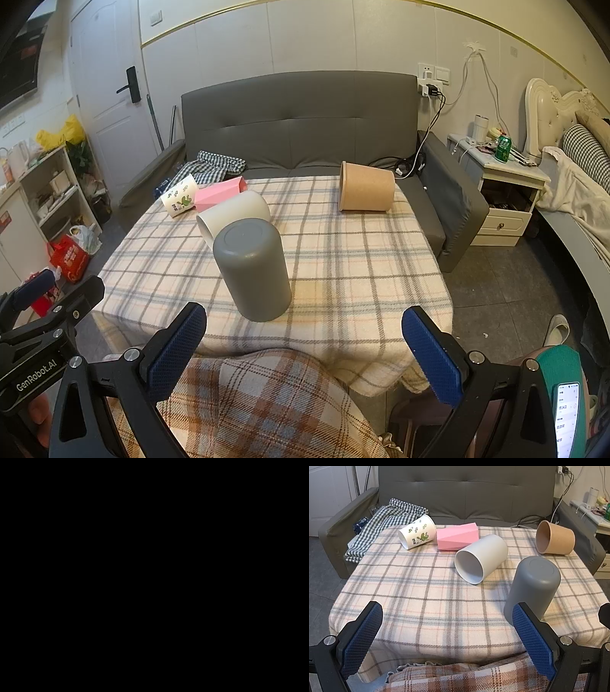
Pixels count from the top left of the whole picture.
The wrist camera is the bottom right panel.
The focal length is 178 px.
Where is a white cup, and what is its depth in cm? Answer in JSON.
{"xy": [481, 558], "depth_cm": 30.7}
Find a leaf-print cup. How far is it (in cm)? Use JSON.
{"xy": [417, 535], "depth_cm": 42.1}
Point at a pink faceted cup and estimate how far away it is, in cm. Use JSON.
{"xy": [456, 537], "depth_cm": 40.4}
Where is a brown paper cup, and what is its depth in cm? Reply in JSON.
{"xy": [555, 541], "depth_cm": 37.5}
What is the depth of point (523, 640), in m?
0.091
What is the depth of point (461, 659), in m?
0.230
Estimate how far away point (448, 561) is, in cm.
40.3
